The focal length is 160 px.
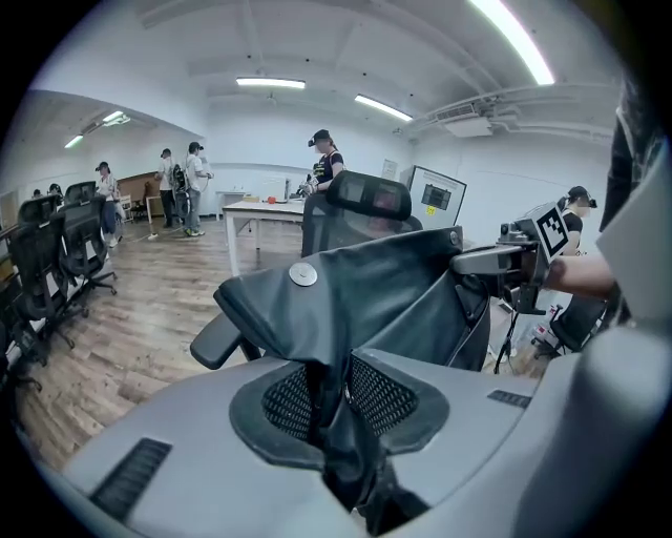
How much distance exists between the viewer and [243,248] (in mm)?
2255

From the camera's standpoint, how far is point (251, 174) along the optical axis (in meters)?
3.519

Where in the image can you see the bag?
[368,295]

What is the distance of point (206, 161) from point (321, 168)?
3.773 metres

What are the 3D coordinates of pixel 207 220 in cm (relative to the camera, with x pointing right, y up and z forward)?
(-348.8, 129.4, 347.7)

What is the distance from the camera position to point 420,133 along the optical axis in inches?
138.57

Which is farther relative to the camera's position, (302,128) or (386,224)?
(302,128)

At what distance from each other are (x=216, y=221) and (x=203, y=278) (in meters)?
2.974

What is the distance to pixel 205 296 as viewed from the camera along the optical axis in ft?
3.907

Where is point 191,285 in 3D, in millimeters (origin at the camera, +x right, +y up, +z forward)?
(-1471, -176, 1269)

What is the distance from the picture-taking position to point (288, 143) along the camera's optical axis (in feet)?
10.971

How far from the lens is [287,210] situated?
1189 mm

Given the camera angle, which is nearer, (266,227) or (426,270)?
(426,270)

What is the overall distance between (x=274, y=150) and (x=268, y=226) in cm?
201.9

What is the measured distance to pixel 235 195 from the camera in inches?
140.27

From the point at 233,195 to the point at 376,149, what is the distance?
4147 mm

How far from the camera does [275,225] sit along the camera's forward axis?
3.812 metres

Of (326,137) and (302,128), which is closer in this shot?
(326,137)
